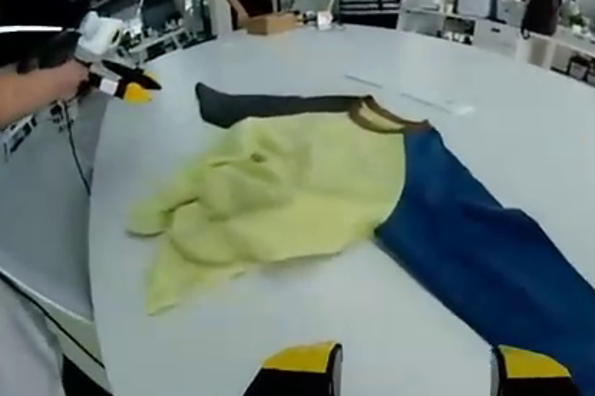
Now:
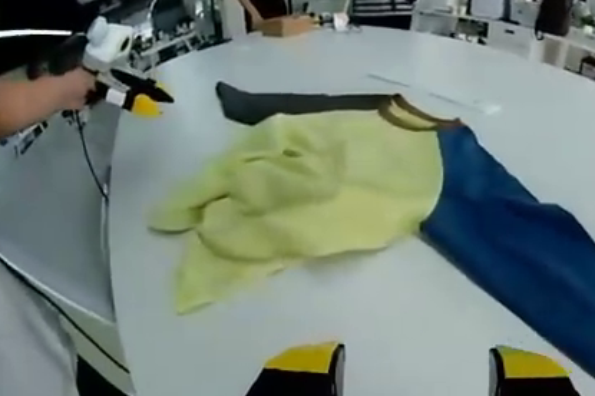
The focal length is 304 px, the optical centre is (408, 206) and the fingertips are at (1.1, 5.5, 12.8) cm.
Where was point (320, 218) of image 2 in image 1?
[280, 223]
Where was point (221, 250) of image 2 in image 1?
[188, 253]
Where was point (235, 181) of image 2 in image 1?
[203, 186]
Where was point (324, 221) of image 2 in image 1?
[284, 226]
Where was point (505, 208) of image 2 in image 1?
[464, 213]
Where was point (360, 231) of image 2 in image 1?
[319, 236]
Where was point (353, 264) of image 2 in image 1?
[309, 269]
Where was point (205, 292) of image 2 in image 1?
[172, 294]
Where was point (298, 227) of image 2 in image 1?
[257, 232]
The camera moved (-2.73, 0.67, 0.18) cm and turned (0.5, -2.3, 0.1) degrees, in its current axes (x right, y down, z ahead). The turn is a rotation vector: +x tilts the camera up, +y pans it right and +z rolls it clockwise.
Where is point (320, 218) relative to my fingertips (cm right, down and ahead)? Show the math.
Match in image 1: (280, 223)
Lens distortion: too large to triangulate
Depth by eye ≈ 23.3 cm
Right of the camera ≈ -7.0 cm
Down from the camera ≈ 1.0 cm
From the fingertips = (right, down, depth) − fingertips = (-7.0, 1.0, 23.3) − (1.1, 5.5, 12.8) = (-8.1, -4.5, 10.5) cm
If I closed now, would that point be between the fingertips? no
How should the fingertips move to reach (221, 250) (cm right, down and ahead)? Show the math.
Match in image 1: (188, 253)
Lens distortion: too large to triangulate
Depth by eye ≈ 22.5 cm
Right of the camera ≈ -16.2 cm
Down from the camera ≈ 3.8 cm
From the fingertips = (right, down, depth) − fingertips = (-16.2, 3.8, 22.5) − (1.1, 5.5, 12.8) = (-17.3, -1.7, 9.7) cm
If I closed now, would that point be between the fingertips? no
